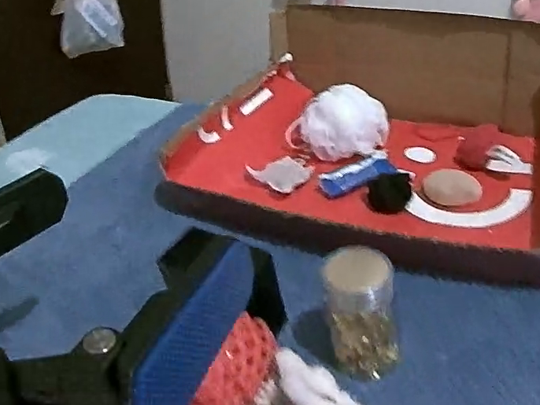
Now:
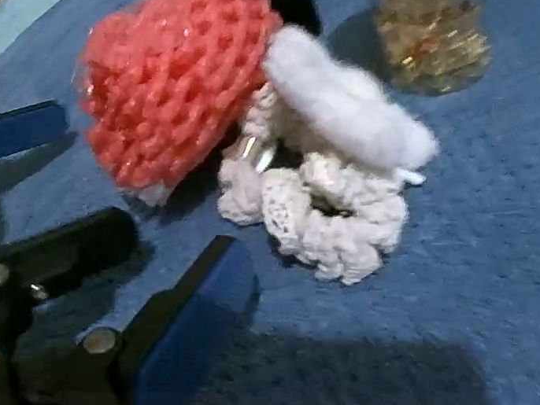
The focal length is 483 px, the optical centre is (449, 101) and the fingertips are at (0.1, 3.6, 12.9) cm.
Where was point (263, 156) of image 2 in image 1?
out of view
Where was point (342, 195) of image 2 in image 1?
out of view
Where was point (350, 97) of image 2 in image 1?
[326, 399]
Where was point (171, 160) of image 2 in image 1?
out of view
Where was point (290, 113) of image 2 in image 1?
[290, 403]
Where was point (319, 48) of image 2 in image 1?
[302, 363]
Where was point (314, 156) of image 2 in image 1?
out of view
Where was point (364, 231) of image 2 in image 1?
out of view
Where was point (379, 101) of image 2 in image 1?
[338, 394]
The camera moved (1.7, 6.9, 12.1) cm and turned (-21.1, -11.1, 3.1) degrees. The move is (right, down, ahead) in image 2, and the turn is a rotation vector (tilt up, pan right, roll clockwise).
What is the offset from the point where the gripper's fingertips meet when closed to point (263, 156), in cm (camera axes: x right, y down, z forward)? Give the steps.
Match in image 1: out of view, so can't triangulate
Depth by eye: about 15.2 cm
Right of the camera: about -6.2 cm
Down from the camera: about 1.8 cm
From the fingertips = (right, down, depth) - fingertips = (-6.2, 1.8, 15.2) - (0.1, 3.6, 12.9) = (-6.3, -1.8, 2.3) cm
Between the fingers? no
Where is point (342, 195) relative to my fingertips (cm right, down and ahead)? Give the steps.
Match in image 1: out of view, so can't triangulate
Depth by eye: about 12.5 cm
Right of the camera = (x - centre x) * depth / focal length = (342 - 449) * 12.5 / 483 = -2.8 cm
Down from the camera = (y - centre y) * depth / focal length = (195 - 101) * 12.5 / 483 = 2.4 cm
From the fingertips = (right, down, depth) - fingertips = (-2.8, 2.4, 12.5) - (0.1, 3.6, 12.9) = (-2.9, -1.2, -0.4) cm
Between the fingers? maybe
